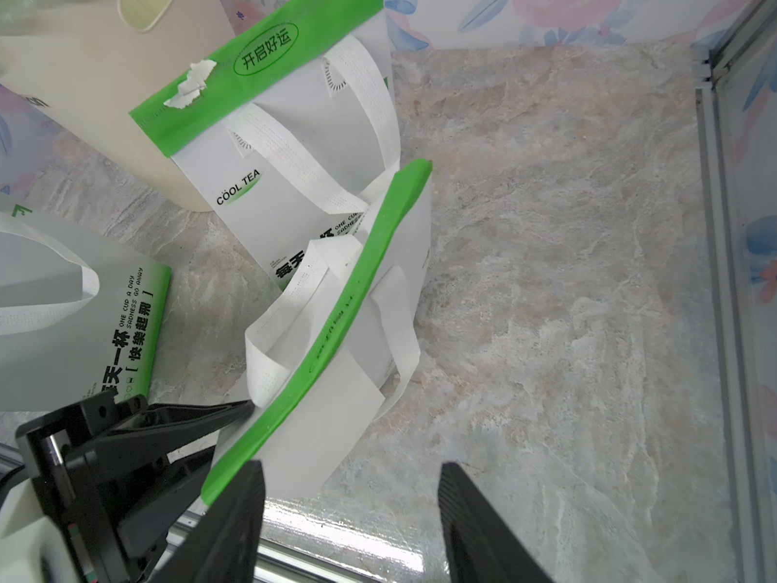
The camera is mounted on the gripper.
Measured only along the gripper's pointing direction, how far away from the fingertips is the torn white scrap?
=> 18.2 cm.
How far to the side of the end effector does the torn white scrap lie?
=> Left by 11.2 cm.
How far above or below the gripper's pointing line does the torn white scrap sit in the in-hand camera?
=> Up by 10.4 cm.
